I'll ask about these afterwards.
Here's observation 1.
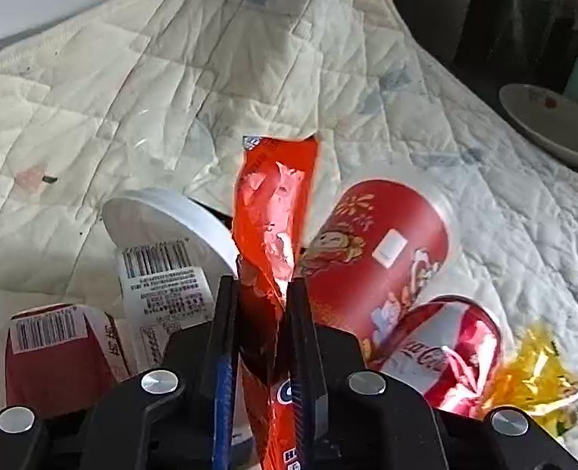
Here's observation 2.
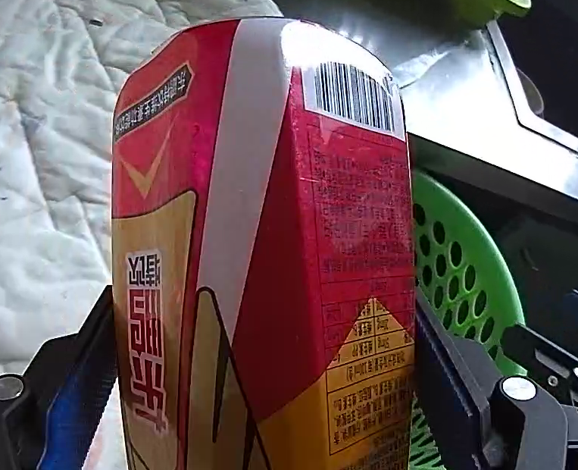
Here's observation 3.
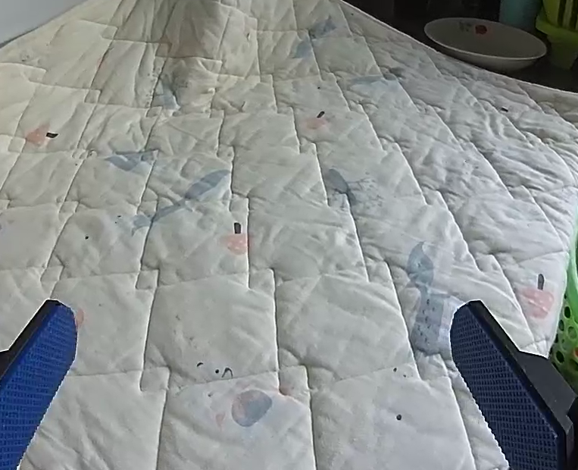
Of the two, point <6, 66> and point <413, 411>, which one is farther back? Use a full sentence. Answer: Of point <6, 66> and point <413, 411>, the one sitting further away is point <6, 66>.
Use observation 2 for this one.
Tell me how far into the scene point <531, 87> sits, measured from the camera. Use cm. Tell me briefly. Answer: Point <531, 87> lies at roughly 69.1 cm from the camera.
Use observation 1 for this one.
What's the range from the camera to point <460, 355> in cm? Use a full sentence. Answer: Relative to the camera, point <460, 355> sits at a depth of 21.1 cm.
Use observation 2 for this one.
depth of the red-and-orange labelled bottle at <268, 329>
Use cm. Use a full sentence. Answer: The camera is separated from the red-and-orange labelled bottle at <268, 329> by 7.7 cm.
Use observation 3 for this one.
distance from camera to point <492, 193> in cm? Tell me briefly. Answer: The image puts point <492, 193> at a depth of 35.7 cm.
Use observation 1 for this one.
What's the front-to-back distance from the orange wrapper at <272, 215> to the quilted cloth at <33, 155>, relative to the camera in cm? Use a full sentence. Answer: The depth offset of the quilted cloth at <33, 155> relative to the orange wrapper at <272, 215> is 20.7 cm.
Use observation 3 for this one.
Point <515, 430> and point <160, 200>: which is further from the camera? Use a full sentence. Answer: Of point <515, 430> and point <160, 200>, the one sitting further away is point <160, 200>.
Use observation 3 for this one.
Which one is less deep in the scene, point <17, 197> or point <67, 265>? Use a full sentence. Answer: Of point <17, 197> and point <67, 265>, the lower depth value goes to point <67, 265>.
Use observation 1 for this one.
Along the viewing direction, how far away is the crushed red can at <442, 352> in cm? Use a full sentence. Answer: From the lens, the crushed red can at <442, 352> is about 21.1 cm away.
